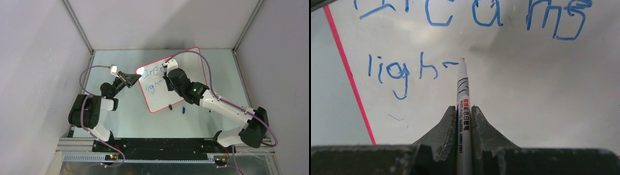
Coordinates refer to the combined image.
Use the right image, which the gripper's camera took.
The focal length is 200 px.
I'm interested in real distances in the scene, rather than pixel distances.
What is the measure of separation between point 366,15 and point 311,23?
28.3cm

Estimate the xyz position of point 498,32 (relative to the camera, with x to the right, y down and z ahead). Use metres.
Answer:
(0.034, -0.057, 0.208)

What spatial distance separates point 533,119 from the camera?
0.936ft

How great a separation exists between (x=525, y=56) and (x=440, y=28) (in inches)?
3.86

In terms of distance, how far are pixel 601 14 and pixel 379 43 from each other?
23.0 cm

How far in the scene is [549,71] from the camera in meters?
0.24

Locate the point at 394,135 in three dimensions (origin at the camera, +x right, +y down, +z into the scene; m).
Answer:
(-0.107, 0.073, 0.305)

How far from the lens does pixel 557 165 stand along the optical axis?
0.03 m

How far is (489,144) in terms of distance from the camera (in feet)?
0.26

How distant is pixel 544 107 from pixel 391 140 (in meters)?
0.23

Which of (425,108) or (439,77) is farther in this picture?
(425,108)

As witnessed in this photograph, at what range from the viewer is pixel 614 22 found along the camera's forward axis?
0.20 metres

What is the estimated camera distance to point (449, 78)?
0.24 metres

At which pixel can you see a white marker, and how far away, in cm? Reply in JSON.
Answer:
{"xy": [462, 79], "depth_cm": 17.0}

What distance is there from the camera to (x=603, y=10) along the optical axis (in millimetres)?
194

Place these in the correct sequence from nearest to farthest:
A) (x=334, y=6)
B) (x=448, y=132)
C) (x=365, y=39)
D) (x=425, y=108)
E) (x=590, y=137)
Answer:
(x=448, y=132)
(x=334, y=6)
(x=365, y=39)
(x=425, y=108)
(x=590, y=137)

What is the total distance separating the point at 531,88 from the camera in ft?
0.83

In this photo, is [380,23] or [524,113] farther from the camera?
[524,113]
